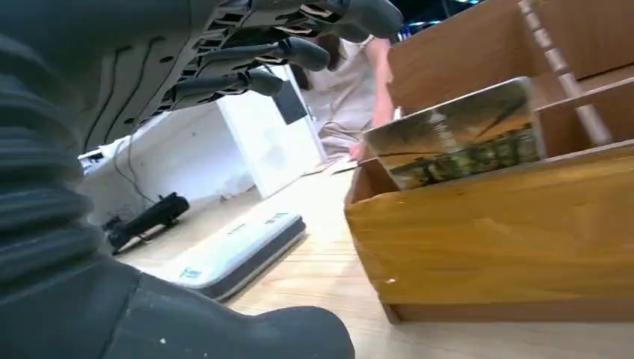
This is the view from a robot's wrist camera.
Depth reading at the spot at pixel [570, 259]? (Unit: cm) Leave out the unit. 12.1
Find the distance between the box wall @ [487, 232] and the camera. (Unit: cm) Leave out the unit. 13.0
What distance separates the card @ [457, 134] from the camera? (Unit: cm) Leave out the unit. 11.4
